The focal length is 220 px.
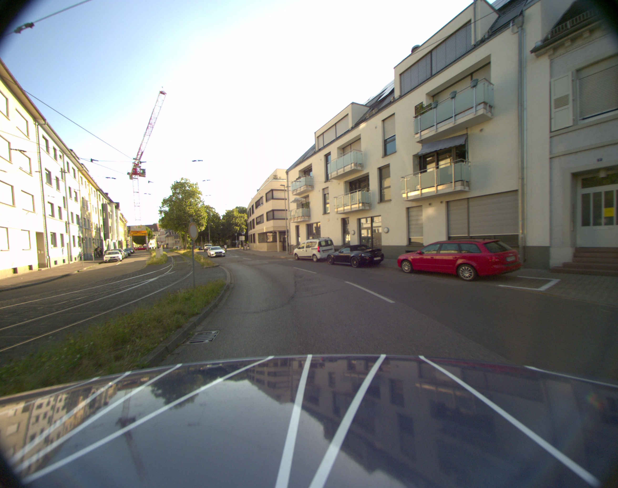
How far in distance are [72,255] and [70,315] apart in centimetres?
2947

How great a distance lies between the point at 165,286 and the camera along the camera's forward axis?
9.96 meters

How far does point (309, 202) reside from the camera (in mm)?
23117

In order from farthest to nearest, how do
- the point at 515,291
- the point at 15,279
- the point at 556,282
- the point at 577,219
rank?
the point at 15,279 → the point at 577,219 → the point at 556,282 → the point at 515,291

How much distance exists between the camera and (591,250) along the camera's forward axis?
7.92 meters

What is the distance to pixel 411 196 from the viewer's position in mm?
12052

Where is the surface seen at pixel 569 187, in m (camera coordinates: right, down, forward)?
(9.40, -2.13, 7.87)

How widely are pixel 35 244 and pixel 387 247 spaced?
27.7 m

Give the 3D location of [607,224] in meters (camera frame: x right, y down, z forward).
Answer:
(10.41, -0.78, 7.61)

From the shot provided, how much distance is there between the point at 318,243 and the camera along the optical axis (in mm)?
16575

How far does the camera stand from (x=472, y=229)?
10644 mm

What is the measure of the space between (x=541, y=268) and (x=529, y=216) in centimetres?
209

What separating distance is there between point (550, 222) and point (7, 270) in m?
29.2

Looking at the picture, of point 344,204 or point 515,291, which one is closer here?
point 515,291

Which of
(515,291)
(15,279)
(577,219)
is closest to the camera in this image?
(515,291)

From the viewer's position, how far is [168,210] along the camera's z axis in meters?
48.6

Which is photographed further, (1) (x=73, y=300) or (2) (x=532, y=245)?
(2) (x=532, y=245)

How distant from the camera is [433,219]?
39.6 feet

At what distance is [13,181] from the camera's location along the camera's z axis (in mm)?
15043

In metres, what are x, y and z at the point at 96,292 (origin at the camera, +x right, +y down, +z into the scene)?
(-9.09, 1.94, 9.23)

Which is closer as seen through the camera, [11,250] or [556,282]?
[556,282]

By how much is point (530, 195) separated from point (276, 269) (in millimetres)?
12483

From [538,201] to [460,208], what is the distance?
288cm
